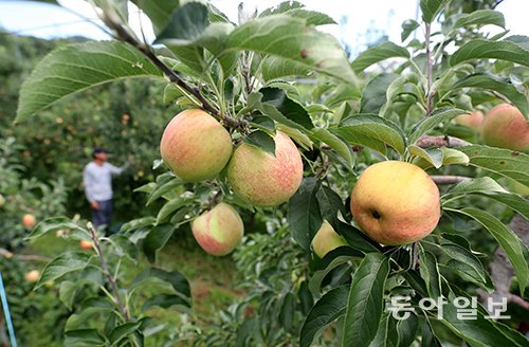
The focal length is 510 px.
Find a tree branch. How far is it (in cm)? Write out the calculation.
Location: (170, 73)
Edges: (104, 18), (241, 127)
Size in the image = √((241 - 104)² + (127 - 18)²) = 175 px
True size ≈ 12.7 cm
Distance from the camera = focal length · true size / size in the image = 510 · 12.7 / 175 = 37.0 cm
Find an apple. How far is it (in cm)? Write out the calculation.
Location: (396, 203)
Edges: (352, 190), (439, 215)
Size in the image = √((439 - 352)² + (215 - 190)²) = 91 px
True size ≈ 8.2 cm
Distance from the camera = focal length · true size / size in the image = 510 · 8.2 / 91 = 46.0 cm
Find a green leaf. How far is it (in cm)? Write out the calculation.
Location: (79, 73)
Edges: (20, 92), (140, 53)
Size in the image = √((140 - 20)² + (92 - 53)²) = 126 px
True size ≈ 9.7 cm
Distance from the camera = focal length · true size / size in the image = 510 · 9.7 / 126 = 39.3 cm
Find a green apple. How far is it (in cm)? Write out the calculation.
Location: (266, 172)
Edges: (230, 184), (302, 161)
Size in the image = √((302 - 230)² + (184 - 161)²) = 76 px
True size ≈ 6.9 cm
Distance from the camera = focal length · true size / size in the image = 510 · 6.9 / 76 = 46.3 cm
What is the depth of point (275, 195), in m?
0.475
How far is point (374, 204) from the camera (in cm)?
46.8
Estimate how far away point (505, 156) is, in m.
0.470
